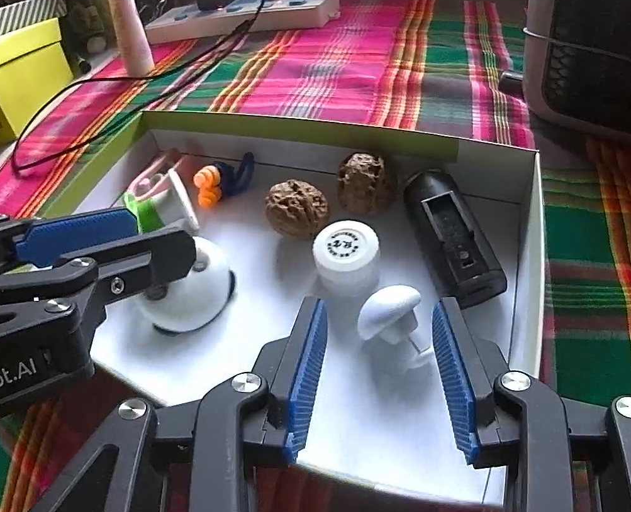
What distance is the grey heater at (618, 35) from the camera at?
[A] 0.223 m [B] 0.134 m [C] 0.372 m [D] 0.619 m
[B]
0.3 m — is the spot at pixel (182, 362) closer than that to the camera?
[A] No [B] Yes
[B]
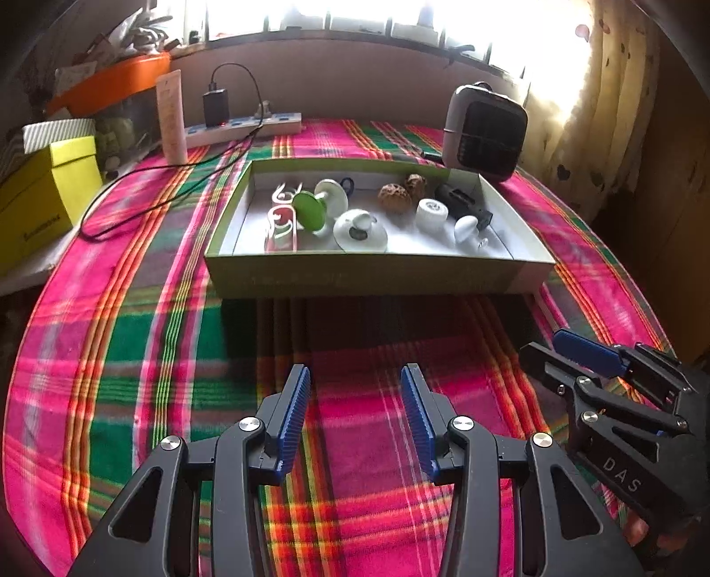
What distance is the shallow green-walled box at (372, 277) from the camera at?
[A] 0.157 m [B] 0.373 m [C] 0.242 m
[A]
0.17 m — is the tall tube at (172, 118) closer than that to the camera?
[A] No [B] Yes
[A]
